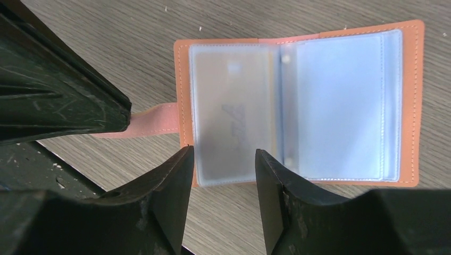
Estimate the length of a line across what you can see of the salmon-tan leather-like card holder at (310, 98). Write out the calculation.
Physical size: about 16.0 cm
Opposite edges: (177, 103), (421, 103)
Size in the image = 421 - 177 = 244 px
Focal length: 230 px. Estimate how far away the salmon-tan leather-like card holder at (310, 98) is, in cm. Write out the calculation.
Distance from the camera = focal length * physical size / size in the image = 230 * 16.0 / 244 = 15.1 cm
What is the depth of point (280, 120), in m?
0.163
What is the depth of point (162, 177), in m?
0.094
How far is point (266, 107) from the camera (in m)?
0.162
